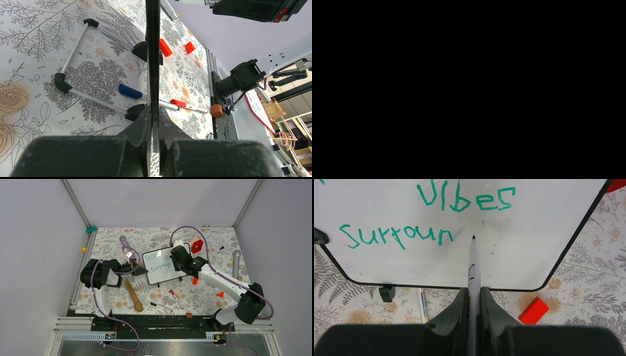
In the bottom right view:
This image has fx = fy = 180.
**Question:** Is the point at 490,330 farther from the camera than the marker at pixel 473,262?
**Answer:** No.

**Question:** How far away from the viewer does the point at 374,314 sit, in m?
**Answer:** ~0.304 metres.

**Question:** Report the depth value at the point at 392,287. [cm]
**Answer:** ~29.0 centimetres.

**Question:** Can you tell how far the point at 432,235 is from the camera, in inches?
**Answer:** ~8.2 inches.

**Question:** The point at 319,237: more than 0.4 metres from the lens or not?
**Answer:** No.

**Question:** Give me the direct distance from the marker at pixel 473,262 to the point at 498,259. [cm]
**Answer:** ~9.3 centimetres.

